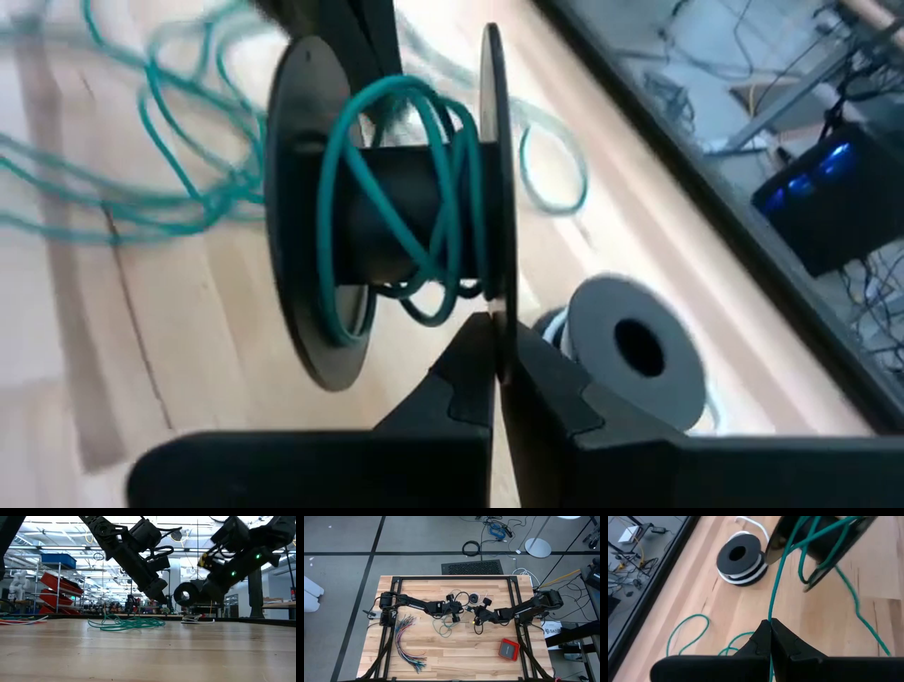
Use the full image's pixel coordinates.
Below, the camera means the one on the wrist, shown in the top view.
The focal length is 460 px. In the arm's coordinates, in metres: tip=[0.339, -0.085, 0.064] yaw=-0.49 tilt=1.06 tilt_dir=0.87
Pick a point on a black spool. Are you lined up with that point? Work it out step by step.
Black spool: pixel (365, 233)
Where the gripper would land if lowered straight down: (412, 425)
Error right in the picture: about -0.037 m
Error up in the picture: about 0.008 m
Picture right, in the arm's axes = (cos(yaw), sin(yaw)) = (cos(-0.49), sin(-0.49)) = (0.882, -0.471)
Picture up, in the arm's axes = (-sin(yaw), cos(yaw)) = (0.471, 0.882)
Move = error right * picture right + error up * picture up = -0.037 * (0.882, -0.471) + 0.008 * (0.471, 0.882) = (-0.029, 0.024) m
New position = tip + move = (0.339, -0.085) + (-0.029, 0.024) = (0.310, -0.061) m
Length of the move = sqrt((-0.029)^2 + 0.024^2) = 0.038 m
Lined up (within 0.02 m)? 0.038 >= 0.02, so no
